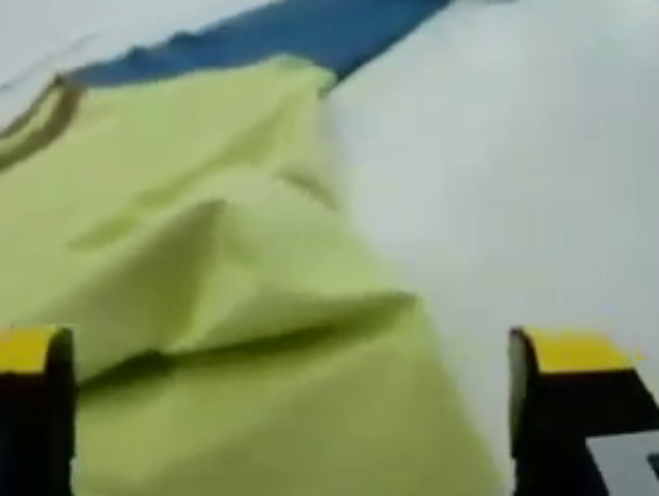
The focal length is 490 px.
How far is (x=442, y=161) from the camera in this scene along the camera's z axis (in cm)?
25.4

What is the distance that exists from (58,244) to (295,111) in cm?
15.5

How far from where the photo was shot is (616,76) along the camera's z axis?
0.975ft

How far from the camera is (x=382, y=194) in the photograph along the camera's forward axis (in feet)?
0.795

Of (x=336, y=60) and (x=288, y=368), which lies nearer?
(x=288, y=368)

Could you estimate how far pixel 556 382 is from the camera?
3.72 inches

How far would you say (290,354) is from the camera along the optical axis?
18.4 cm

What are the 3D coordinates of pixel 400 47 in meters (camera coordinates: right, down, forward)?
(0.054, -0.144, 0.332)

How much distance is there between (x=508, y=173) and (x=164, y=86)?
9.01 inches

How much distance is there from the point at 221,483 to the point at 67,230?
0.497 ft

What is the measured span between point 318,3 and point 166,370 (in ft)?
1.094

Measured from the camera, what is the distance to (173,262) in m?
0.171

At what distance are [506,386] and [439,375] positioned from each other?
1.08 inches

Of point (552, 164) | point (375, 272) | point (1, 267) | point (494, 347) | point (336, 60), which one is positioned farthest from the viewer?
point (336, 60)

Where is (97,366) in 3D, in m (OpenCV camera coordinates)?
(-0.086, 0.050, 0.169)

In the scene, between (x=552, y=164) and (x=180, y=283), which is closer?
(x=180, y=283)

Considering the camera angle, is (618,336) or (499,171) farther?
(499,171)

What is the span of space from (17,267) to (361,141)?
0.199 m

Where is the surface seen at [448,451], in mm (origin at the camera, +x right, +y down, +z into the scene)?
(43, 74, 161)

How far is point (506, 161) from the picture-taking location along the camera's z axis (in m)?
0.252

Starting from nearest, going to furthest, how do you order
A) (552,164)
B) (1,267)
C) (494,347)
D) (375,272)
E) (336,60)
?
(375,272), (494,347), (1,267), (552,164), (336,60)

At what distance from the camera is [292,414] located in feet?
0.565

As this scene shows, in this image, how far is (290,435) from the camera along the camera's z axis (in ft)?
0.550
